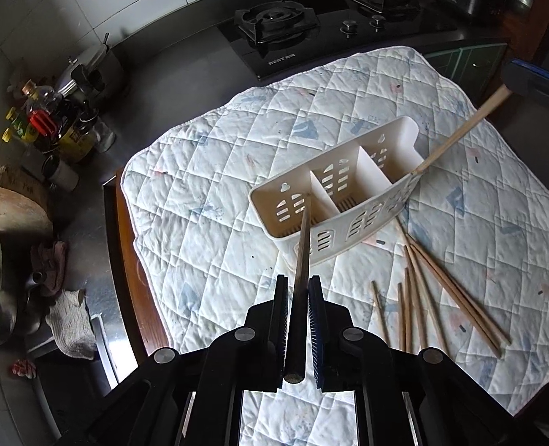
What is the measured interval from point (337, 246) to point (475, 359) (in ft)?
0.89

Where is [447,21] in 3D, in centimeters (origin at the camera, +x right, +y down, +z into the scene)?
(60.7, -73.6, 56.3)

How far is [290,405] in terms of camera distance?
0.28m

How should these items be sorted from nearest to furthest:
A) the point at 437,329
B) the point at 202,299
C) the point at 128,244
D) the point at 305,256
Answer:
the point at 305,256, the point at 437,329, the point at 202,299, the point at 128,244

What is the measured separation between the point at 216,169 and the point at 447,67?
833mm

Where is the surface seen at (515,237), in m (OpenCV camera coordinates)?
(0.395, 0.028, 0.292)

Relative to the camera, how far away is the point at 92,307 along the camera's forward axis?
41.0cm

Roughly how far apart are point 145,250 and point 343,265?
1.034ft

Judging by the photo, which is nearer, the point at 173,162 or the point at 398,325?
the point at 398,325

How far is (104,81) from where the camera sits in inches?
22.02

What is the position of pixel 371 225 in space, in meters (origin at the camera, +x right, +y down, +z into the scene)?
(0.121, 0.003, 0.308)

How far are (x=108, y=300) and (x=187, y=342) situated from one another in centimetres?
21.0

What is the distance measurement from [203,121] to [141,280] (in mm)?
323

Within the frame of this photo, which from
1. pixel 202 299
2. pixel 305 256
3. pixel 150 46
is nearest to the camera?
pixel 305 256

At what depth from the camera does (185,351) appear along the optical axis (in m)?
0.32

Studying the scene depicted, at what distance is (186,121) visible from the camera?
0.53 m

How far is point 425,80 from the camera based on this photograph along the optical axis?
0.43 meters

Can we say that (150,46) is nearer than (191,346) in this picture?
No

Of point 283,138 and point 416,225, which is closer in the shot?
point 416,225

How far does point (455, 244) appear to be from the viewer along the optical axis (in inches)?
12.43

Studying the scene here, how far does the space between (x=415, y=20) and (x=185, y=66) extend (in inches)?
29.90

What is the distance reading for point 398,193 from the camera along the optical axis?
24.8 cm

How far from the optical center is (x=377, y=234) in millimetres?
345
